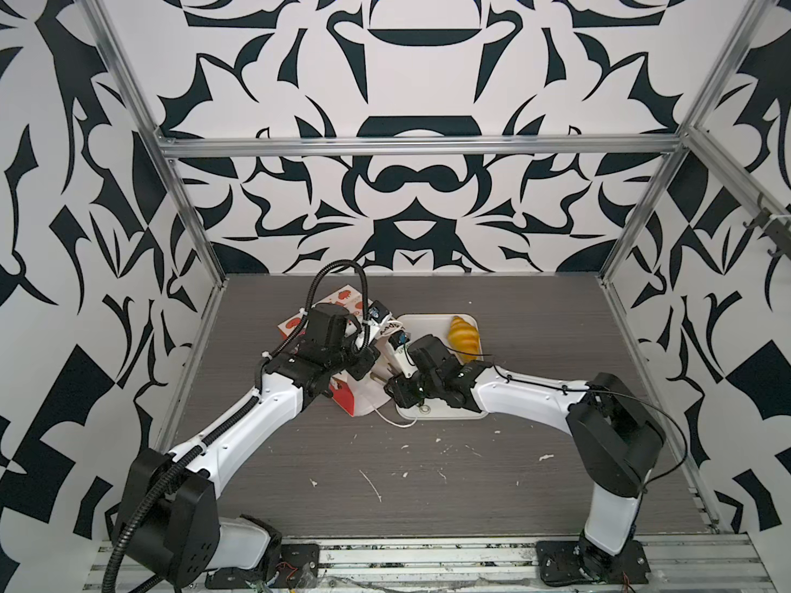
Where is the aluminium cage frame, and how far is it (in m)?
(735, 559), 0.770 m
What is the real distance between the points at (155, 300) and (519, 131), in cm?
93.6
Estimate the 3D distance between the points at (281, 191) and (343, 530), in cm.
81.2
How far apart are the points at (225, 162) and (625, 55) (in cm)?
90.7
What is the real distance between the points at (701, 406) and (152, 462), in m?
1.039
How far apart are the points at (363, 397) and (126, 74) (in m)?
0.829
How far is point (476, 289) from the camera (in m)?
1.267
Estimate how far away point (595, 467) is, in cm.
51.1
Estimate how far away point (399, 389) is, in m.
0.806
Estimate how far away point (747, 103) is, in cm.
79.2
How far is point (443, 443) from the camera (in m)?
0.904
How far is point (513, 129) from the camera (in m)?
0.943
